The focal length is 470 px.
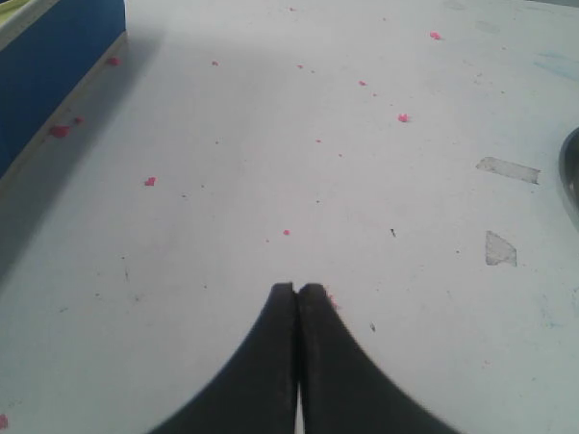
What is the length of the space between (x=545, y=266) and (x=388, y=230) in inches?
4.14

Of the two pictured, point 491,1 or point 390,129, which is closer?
point 390,129

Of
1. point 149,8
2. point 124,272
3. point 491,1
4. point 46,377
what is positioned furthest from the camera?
point 491,1

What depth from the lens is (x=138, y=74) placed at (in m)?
0.398

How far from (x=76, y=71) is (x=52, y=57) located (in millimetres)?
40

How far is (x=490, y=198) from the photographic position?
353 millimetres

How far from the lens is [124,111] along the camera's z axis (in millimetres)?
362

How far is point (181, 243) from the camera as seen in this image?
28.5 centimetres

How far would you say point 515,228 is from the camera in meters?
0.335

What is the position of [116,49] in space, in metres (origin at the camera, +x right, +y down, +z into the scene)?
(-0.153, -0.149, 0.416)

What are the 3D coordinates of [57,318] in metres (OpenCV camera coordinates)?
(-0.117, 0.051, 0.245)

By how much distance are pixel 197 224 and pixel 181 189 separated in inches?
1.32

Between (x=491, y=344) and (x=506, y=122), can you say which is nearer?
(x=491, y=344)

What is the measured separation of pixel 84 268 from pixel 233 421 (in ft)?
0.745

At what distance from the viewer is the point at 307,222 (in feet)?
1.019

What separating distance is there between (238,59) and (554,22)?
440 mm

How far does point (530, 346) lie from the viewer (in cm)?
27.2

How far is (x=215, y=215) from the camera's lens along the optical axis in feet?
0.998

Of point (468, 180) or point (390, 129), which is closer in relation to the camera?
point (468, 180)

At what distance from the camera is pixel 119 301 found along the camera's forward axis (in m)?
0.255

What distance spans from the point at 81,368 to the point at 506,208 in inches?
11.55

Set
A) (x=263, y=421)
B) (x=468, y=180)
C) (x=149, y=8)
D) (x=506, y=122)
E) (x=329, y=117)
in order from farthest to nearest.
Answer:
(x=149, y=8), (x=506, y=122), (x=329, y=117), (x=468, y=180), (x=263, y=421)

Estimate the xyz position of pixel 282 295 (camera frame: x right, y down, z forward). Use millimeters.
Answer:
(-2, 18, 109)
